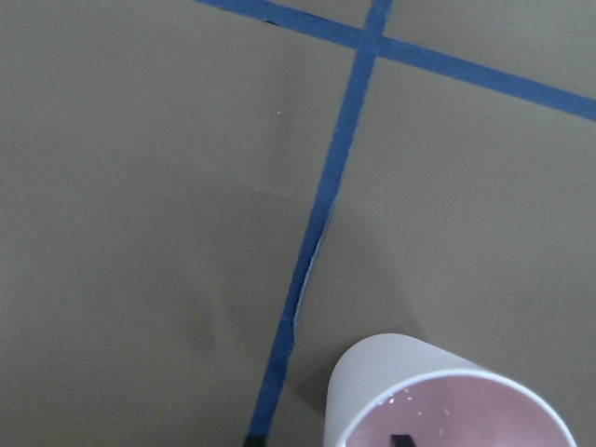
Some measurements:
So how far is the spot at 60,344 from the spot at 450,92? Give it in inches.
They're about 8.6 inches apart.
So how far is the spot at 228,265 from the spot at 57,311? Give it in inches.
They're about 3.3 inches apart.
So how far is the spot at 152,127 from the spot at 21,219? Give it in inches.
They're about 2.9 inches apart.
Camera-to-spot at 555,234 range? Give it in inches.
I'd say 8.2 inches.
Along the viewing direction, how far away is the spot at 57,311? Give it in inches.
About 8.0 inches.
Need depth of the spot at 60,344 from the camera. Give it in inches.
It's 8.0 inches away.
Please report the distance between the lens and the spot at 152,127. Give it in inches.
8.0 inches or so.
